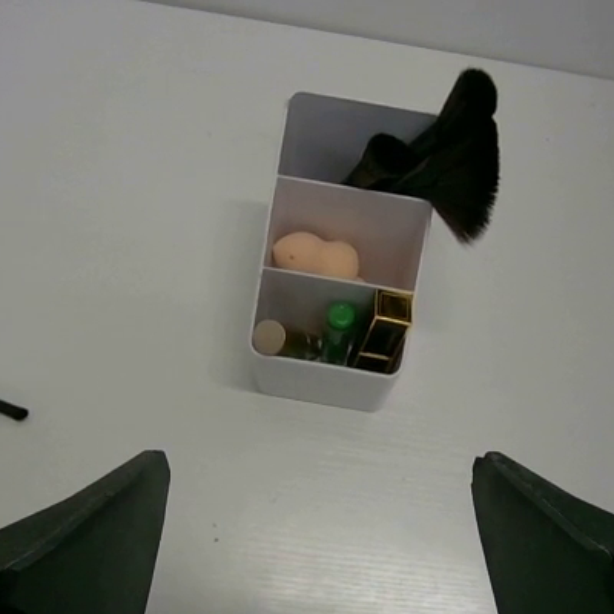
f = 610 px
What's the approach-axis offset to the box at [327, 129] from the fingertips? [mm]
Approximately 281 millimeters

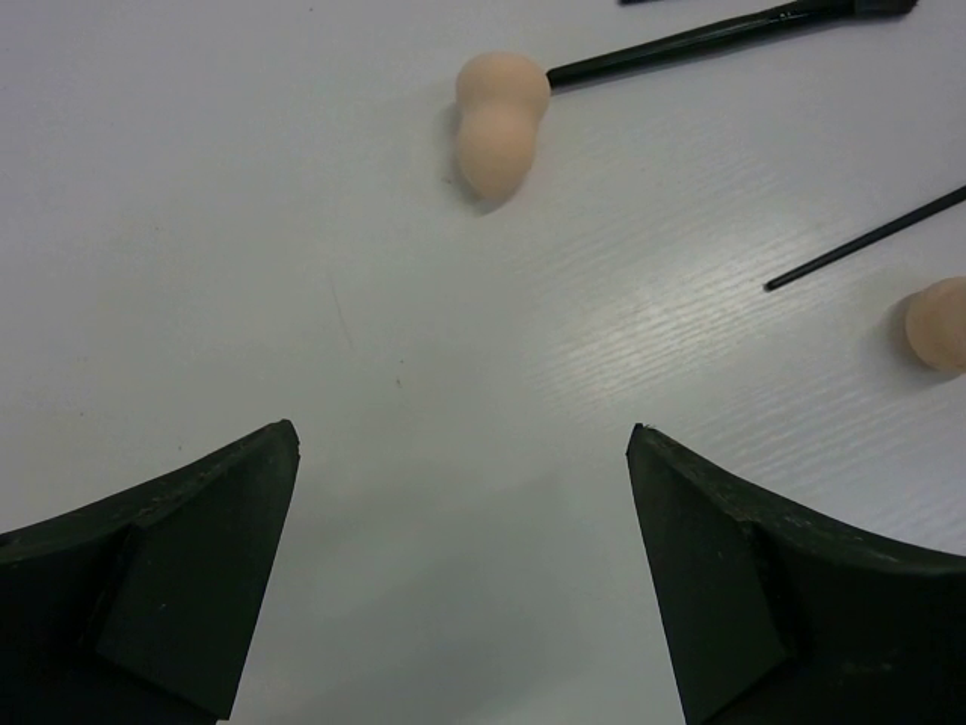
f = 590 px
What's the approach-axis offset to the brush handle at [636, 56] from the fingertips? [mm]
Approximately 192 millimeters

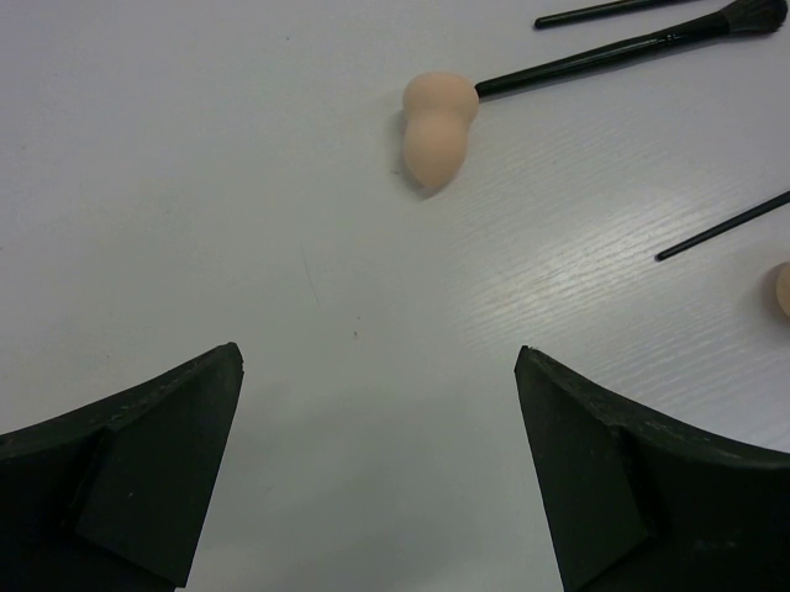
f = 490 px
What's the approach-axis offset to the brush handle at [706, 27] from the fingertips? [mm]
Approximately 198 millimeters

